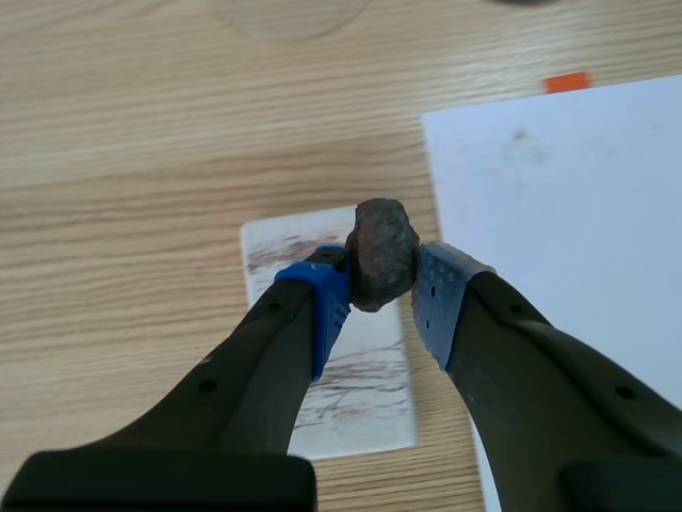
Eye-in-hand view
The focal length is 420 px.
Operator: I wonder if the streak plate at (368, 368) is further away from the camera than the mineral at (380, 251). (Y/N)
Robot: Y
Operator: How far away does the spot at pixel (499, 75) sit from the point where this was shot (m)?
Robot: approximately 0.187 m
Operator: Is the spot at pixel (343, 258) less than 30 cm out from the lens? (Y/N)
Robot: Y
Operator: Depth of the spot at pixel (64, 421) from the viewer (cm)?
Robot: approximately 18.2 cm
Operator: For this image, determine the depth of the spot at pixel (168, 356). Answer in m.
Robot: approximately 0.182 m
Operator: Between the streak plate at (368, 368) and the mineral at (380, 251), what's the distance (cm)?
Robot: approximately 6.0 cm
